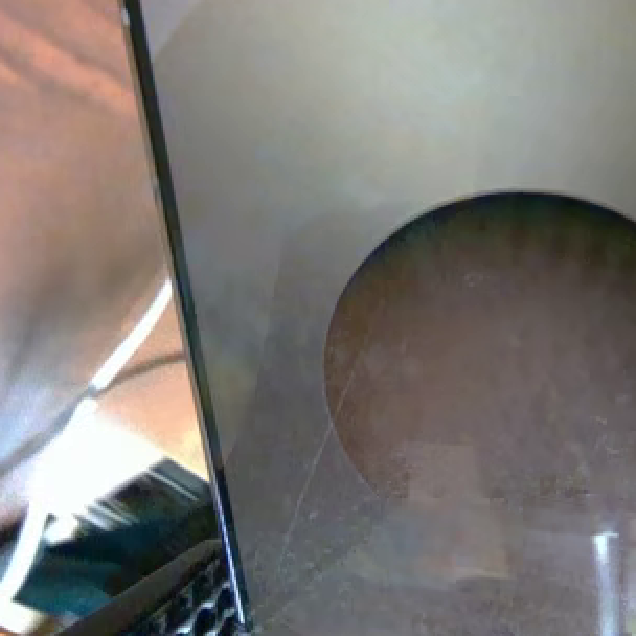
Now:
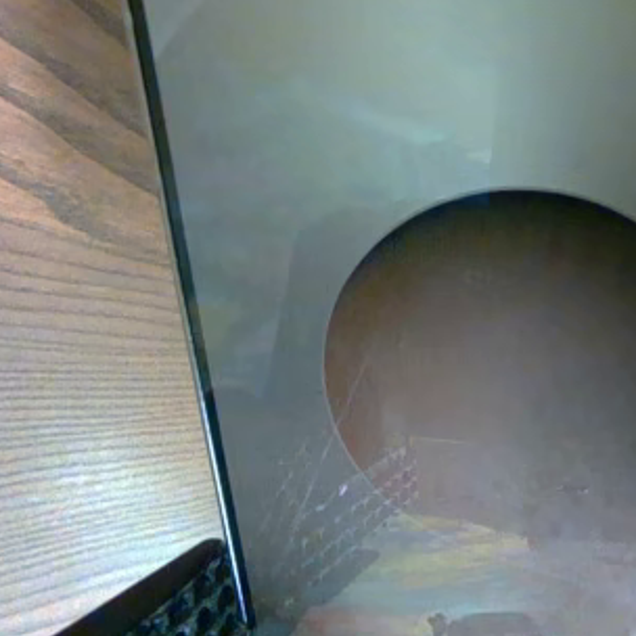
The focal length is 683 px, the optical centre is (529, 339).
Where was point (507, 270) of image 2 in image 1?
moved
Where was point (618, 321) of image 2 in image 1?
moved
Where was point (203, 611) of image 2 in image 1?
on the gripper
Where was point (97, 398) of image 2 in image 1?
out of view
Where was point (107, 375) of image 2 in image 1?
out of view
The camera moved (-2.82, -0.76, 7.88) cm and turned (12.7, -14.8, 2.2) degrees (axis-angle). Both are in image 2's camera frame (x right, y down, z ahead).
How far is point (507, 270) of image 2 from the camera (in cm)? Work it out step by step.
Same point in image 1: it moved, so can't triangulate
Depth: about 7.6 cm
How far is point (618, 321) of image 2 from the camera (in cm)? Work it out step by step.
Same point in image 1: it moved, so can't triangulate
Depth: about 7.8 cm
